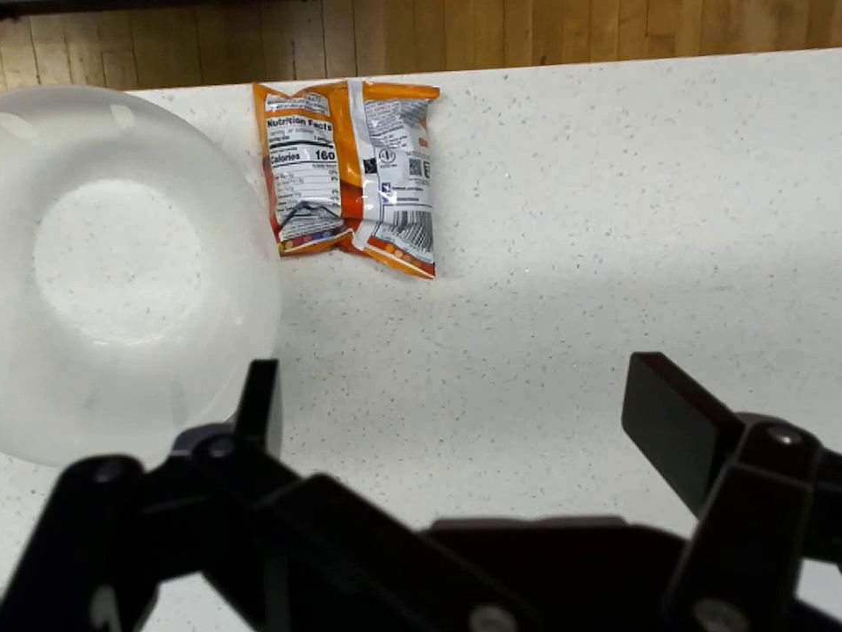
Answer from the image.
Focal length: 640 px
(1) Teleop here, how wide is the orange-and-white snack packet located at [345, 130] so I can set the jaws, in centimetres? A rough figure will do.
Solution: Roughly 10 centimetres.
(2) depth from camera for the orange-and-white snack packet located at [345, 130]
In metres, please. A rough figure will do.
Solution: That's 0.38 metres.
